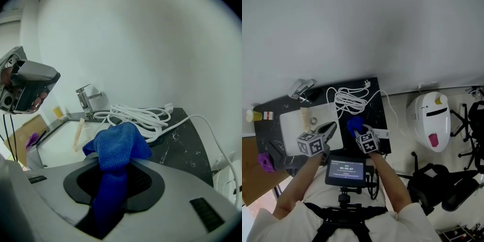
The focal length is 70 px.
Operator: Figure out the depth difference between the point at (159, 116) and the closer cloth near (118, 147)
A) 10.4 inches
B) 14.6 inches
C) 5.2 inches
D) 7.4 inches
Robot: D) 7.4 inches
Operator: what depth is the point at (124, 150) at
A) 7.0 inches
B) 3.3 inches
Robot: B) 3.3 inches
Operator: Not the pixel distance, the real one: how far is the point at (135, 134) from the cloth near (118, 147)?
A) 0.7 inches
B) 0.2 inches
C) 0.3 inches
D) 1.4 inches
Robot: D) 1.4 inches
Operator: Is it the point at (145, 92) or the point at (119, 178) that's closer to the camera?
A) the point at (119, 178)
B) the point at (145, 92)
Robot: A) the point at (119, 178)
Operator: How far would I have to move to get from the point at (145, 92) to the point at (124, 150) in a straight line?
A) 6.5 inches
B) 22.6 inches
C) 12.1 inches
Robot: C) 12.1 inches
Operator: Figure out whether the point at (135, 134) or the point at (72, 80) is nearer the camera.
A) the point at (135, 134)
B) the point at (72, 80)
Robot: A) the point at (135, 134)
